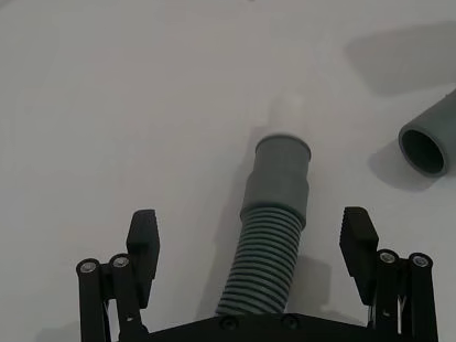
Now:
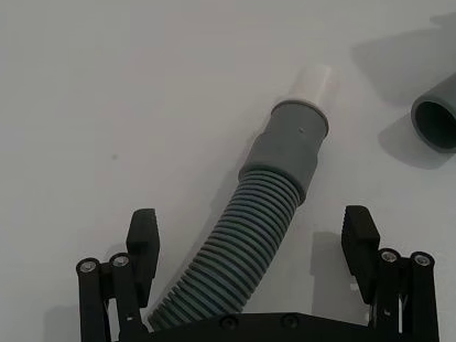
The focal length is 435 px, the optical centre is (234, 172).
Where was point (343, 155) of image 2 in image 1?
[334, 179]
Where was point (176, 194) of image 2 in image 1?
[178, 220]
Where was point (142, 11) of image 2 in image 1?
[146, 40]
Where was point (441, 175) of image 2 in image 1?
[427, 198]
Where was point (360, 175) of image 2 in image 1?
[350, 199]
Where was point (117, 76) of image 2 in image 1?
[123, 105]
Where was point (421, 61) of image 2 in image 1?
[412, 84]
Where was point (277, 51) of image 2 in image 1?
[273, 77]
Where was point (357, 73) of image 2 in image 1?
[350, 98]
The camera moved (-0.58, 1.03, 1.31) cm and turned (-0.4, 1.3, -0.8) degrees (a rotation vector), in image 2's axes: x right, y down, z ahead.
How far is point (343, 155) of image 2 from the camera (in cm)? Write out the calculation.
Match in image 1: (334, 179)
Lens distortion: small
Corrected for the turn = (334, 179) rotated by (0.4, -1.3, 0.8) degrees = (324, 177)
Disparity in y = 177 - 155 = 22 px
Pixels from centre = 177 - 172 = 5 px
Depth = (focal length × move down - pixels from centre × move ahead) / disparity = (435 × 1.03 - 5 × 1.31) / 22 = (448.05 - 6.55) / 22 = 441.5 / 22 = 20.1 cm
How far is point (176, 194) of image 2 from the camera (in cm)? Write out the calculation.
Match in image 1: (178, 220)
Lens distortion: small
Corrected for the turn = (178, 220) rotated by (0.4, -1.3, 0.8) degrees = (167, 216)
Disparity in y = 216 - 194 = 22 px
Pixels from centre = 216 - 172 = 44 px
Depth = (focal length × move down - pixels from centre × move ahead) / disparity = (435 × 1.03 - 44 × 1.31) / 22 = (448.05 - 57.64) / 22 = 390.41 / 22 = 17.7 cm
